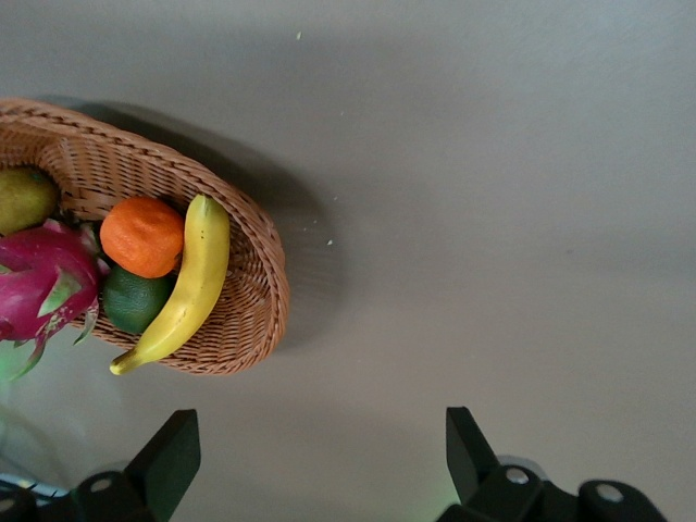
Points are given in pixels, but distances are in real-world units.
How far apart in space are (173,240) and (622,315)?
0.41 meters

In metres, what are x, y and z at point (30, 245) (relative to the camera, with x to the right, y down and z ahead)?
(-0.289, -0.016, 0.377)

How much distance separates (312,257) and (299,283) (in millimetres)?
37

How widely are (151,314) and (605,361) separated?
0.45 meters

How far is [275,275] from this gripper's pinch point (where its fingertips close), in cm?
20.8

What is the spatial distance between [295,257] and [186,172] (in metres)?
0.14

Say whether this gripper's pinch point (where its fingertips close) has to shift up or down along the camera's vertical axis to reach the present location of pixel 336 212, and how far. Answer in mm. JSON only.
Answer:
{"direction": "up", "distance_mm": 106}

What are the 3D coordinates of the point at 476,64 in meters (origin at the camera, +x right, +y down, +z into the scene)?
(0.094, -0.147, 0.310)

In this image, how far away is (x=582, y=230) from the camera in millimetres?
350

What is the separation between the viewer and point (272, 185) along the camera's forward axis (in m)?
0.39

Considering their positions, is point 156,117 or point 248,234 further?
point 156,117

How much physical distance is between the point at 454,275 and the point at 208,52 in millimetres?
291

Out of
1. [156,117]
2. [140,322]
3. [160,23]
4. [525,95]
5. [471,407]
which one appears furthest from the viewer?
[471,407]

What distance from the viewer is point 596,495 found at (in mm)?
94

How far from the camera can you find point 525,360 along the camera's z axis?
0.42 metres

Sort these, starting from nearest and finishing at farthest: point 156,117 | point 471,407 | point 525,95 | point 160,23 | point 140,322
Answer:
point 525,95, point 160,23, point 156,117, point 140,322, point 471,407

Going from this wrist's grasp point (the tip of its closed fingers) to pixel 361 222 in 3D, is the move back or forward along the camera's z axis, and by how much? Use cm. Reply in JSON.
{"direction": "forward", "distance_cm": 22.9}

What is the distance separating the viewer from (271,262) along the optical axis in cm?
35.1

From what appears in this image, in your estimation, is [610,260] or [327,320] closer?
[610,260]

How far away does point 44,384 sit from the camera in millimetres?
642

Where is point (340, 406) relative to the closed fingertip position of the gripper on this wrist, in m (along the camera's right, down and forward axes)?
(-0.001, 0.116, 0.352)

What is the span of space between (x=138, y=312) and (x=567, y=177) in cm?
40.5

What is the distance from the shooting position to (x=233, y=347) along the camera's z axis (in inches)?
17.21

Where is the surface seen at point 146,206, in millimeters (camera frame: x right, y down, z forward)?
(-182, -51, 374)

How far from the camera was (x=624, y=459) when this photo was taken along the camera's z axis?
0.46 m

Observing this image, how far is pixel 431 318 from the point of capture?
1.395 feet

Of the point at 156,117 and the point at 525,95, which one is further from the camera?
the point at 156,117
